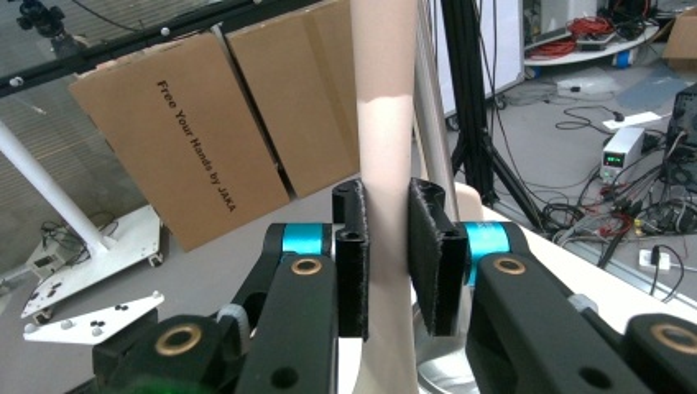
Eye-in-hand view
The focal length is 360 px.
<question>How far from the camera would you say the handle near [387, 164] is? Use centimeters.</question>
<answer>It's about 9.4 cm away.</answer>
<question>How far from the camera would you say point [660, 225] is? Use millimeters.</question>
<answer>Roughly 1194 mm from the viewpoint.</answer>
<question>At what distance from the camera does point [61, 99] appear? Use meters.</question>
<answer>That's 2.085 m.</answer>
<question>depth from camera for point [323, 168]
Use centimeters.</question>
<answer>About 201.2 cm from the camera.</answer>
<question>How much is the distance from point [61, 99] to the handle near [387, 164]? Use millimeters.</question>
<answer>Around 2677 mm, point to point.</answer>
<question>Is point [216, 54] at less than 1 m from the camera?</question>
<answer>No.</answer>
